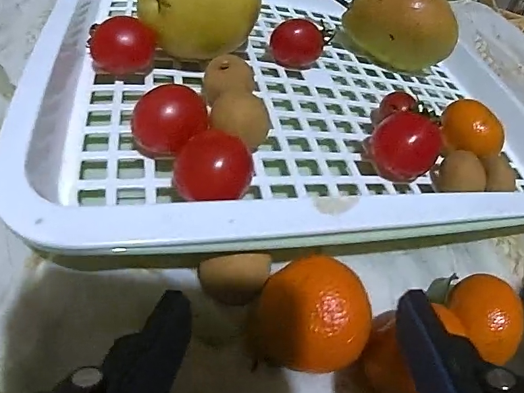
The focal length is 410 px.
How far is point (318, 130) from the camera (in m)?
0.218
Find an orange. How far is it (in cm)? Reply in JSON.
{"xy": [313, 314], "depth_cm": 11.5}
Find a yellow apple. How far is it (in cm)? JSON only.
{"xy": [198, 4], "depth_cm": 17.3}
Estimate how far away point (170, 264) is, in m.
0.140
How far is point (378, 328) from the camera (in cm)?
13.5
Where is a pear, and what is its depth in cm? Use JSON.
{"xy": [401, 24], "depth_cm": 24.5}
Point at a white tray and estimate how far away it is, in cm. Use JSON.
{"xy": [299, 220], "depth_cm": 12.9}
